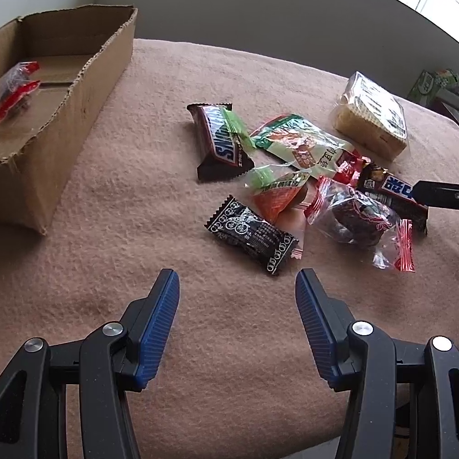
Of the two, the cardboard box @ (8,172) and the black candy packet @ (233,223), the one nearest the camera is the cardboard box.
